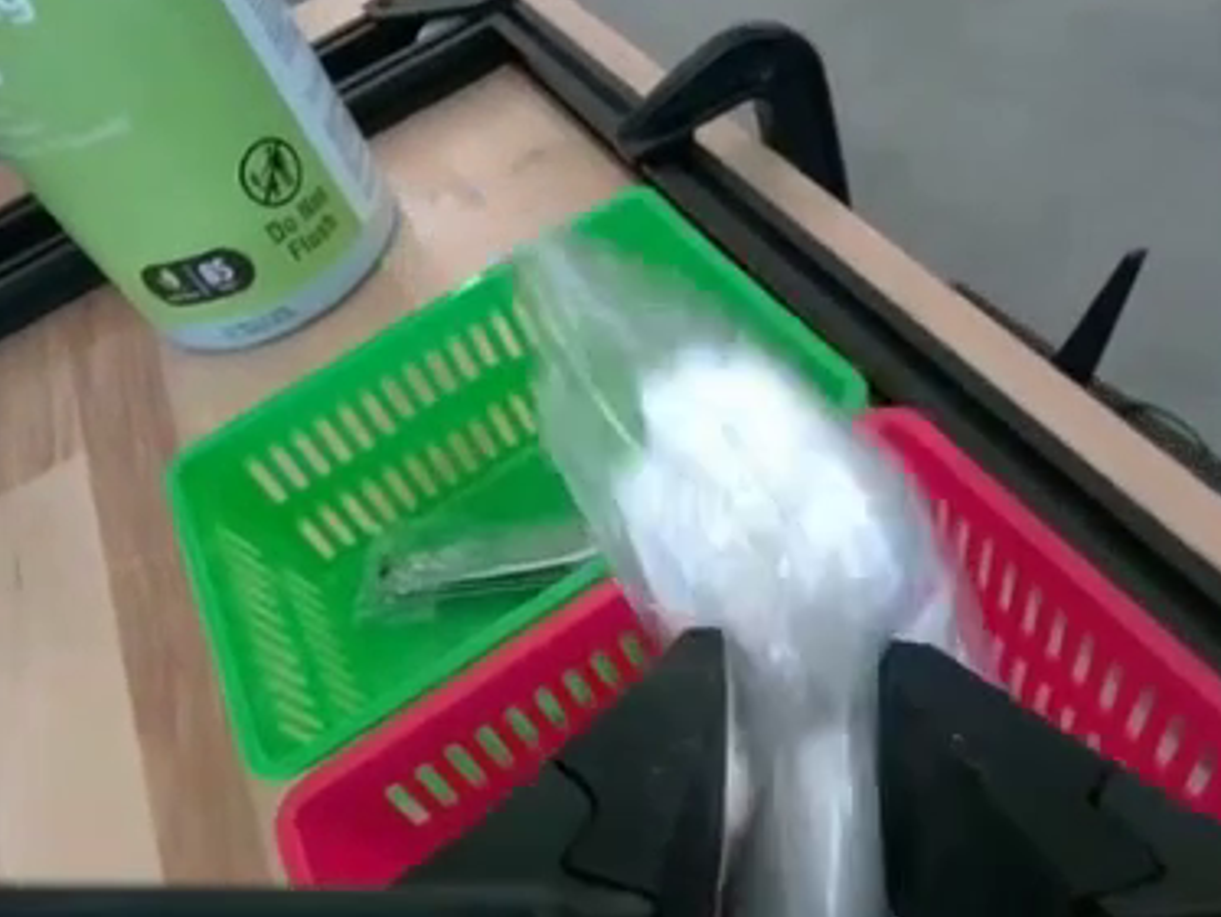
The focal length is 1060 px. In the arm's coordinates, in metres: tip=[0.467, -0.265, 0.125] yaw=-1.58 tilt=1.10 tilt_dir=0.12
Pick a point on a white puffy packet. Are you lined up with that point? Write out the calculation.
White puffy packet: at (745, 569)
Spot straight below the gripper: (798, 668)
Offset right in the picture ~ -0.004 m
Offset up in the picture ~ 0.008 m
Picture right, in the arm's axes = (cos(yaw), sin(yaw)) = (cos(-1.58), sin(-1.58)) = (-0.009, -1.000)
Picture up, in the arm's axes = (-sin(yaw), cos(yaw)) = (1.000, -0.009)
Move = offset right * picture right + offset up * picture up = -0.004 * (-0.009, -1.000) + 0.008 * (1.000, -0.009) = (0.008, 0.004) m
Goal = tip + move = (0.467, -0.265) + (0.008, 0.004) = (0.475, -0.261) m
Length of the move = sqrt(0.008**2 + 0.004**2) = 0.009 m
Lined up (within 0.02 m)? 0.009 < 0.02, so yes
